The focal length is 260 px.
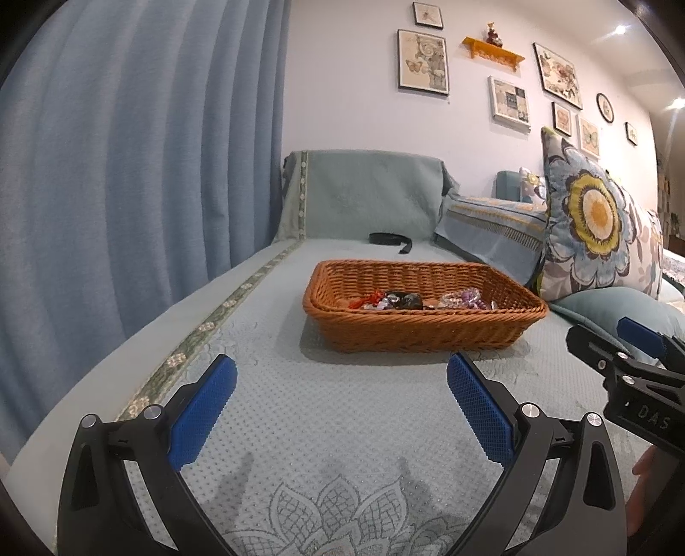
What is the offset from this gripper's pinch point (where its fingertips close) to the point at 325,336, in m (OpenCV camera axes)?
(-0.018, 0.024, 0.156)

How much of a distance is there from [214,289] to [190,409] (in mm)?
490

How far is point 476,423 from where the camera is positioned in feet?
0.249

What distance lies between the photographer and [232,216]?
82.4 cm

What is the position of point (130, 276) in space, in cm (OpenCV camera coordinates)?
(-40.6, -1.2, 38.8)

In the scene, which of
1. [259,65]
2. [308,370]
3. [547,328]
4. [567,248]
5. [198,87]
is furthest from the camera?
[259,65]

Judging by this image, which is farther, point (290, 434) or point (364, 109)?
point (364, 109)

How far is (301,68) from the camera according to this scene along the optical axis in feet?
3.704

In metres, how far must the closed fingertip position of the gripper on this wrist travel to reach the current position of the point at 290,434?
0.099

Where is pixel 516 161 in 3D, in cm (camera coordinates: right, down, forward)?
(108.5, -75.7, 124.4)

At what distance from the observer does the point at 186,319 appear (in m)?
0.367

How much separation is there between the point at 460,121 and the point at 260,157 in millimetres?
1121

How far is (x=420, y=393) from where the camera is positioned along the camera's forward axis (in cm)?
21.8

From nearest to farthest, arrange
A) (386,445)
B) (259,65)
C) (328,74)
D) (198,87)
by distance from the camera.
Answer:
(386,445), (198,87), (259,65), (328,74)

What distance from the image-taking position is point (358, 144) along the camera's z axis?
1272mm

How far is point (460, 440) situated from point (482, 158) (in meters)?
1.573

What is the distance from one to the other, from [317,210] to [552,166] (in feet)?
3.245

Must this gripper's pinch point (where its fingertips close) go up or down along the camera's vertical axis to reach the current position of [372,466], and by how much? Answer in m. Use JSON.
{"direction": "down", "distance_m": 0.090}

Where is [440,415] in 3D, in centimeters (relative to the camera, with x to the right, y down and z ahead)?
(8.2, 11.0, 18.9)

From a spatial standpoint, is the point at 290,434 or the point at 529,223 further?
the point at 529,223

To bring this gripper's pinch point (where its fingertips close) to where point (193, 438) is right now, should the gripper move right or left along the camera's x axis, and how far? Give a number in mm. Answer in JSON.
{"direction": "left", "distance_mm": 48}

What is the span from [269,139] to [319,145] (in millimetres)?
285

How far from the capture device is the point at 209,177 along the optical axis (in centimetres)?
66.6

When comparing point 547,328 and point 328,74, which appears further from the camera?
point 328,74

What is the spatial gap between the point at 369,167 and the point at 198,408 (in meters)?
1.267

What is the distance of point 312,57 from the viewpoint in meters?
1.102

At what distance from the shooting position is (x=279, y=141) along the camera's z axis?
4.064ft
